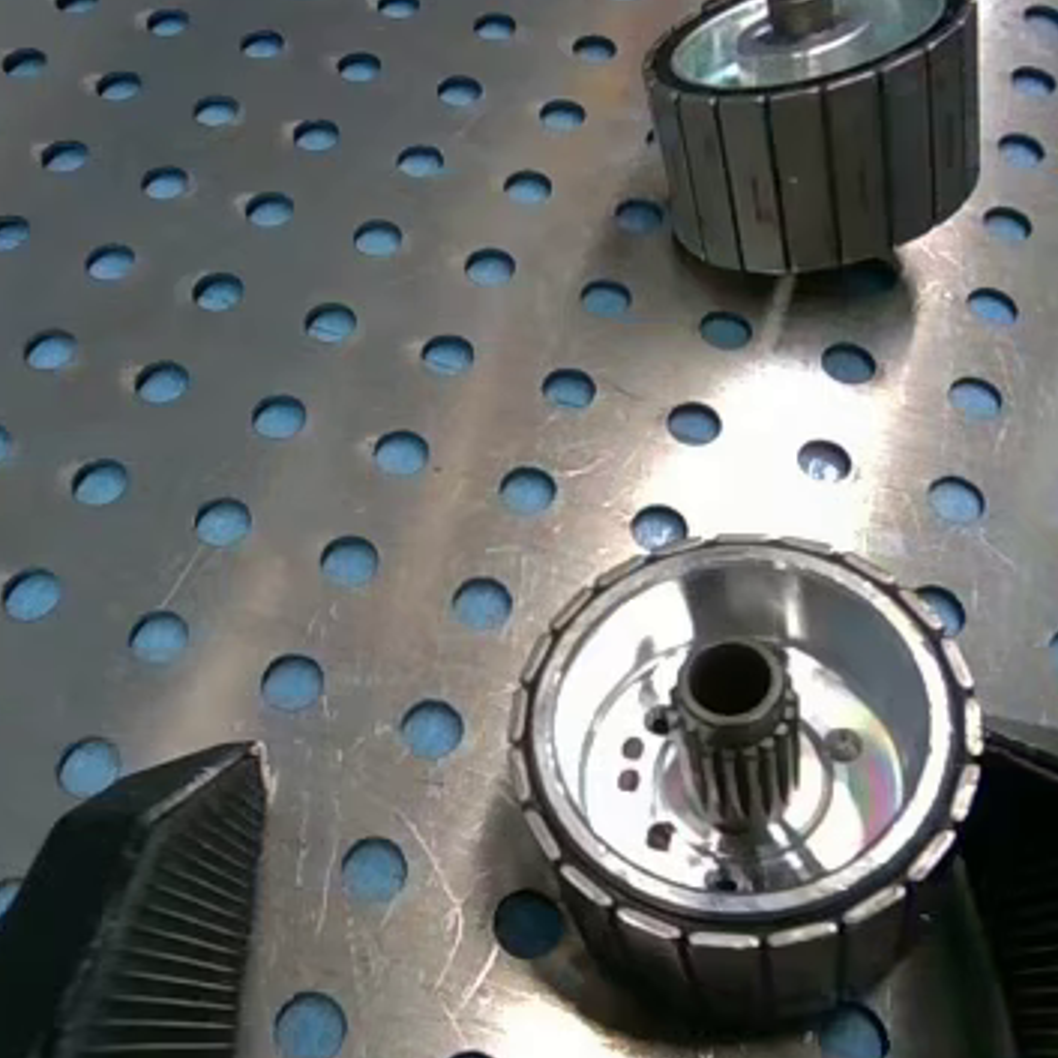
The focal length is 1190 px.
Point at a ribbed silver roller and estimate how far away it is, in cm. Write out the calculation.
Position in the image: (816, 97)
Opposite edges: (661, 148), (976, 89)
Apparent size = √((976 - 661)² + (148 - 89)²) = 320 px
True size ≈ 3.5 cm
Distance = focal length × true size / apparent size = 1190 × 3.5 / 320 = 13.0 cm
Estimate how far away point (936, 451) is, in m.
0.132
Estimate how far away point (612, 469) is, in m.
0.133
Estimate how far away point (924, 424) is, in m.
0.134
